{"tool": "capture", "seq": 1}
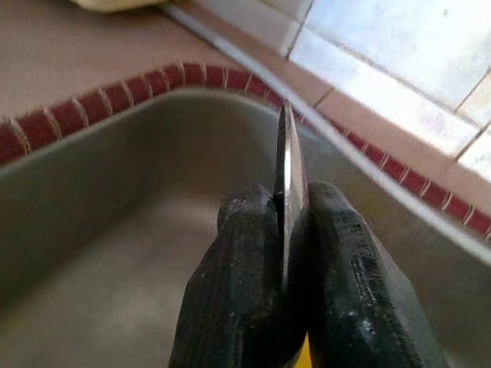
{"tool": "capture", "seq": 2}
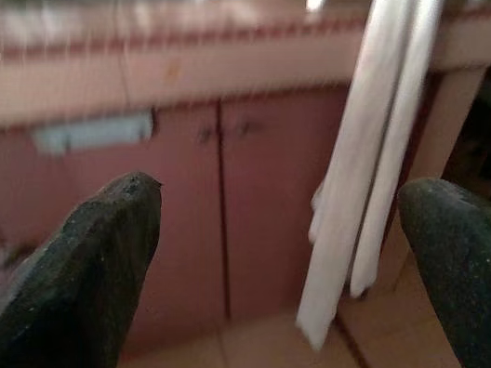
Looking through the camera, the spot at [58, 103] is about 40.4 centimetres away.
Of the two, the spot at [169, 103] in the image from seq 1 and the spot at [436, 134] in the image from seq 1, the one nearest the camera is the spot at [169, 103] in the image from seq 1.
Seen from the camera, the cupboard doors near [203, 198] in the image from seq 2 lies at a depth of 62.1 centimetres.
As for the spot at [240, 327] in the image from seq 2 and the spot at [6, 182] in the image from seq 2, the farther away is the spot at [240, 327] in the image from seq 2.
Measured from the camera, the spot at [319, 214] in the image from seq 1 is 7.3 centimetres away.
